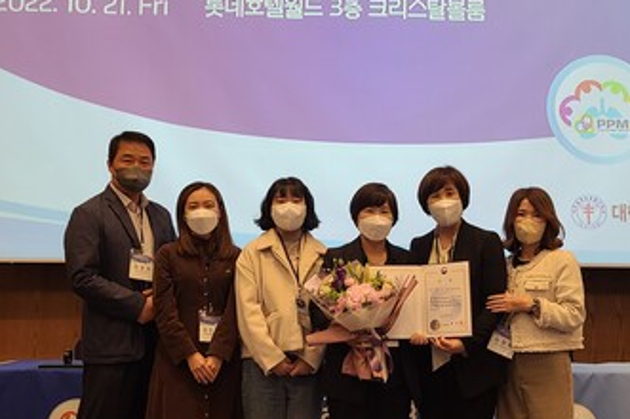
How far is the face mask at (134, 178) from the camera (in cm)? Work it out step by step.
Edge pixels: (113, 179), (151, 179)
Real size ~ 16.1 cm
Size in the image = 151 - 113 = 38 px
Focal length ~ 860 px
Distance = focal length * real size / size in the image = 860 * 16.1 / 38 = 364.4 cm
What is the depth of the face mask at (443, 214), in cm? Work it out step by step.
Edge pixels: (429, 211), (463, 211)
Real size ~ 13.9 cm
Size in the image = 463 - 429 = 34 px
Distance = focal length * real size / size in the image = 860 * 13.9 / 34 = 351.6 cm
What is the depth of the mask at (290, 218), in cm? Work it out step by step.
Edge pixels: (271, 216), (305, 216)
Real size ~ 14.1 cm
Size in the image = 305 - 271 = 34 px
Distance = focal length * real size / size in the image = 860 * 14.1 / 34 = 356.6 cm
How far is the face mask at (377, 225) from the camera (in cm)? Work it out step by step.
Edge pixels: (357, 228), (393, 228)
Real size ~ 14.8 cm
Size in the image = 393 - 357 = 36 px
Distance = focal length * real size / size in the image = 860 * 14.8 / 36 = 353.6 cm
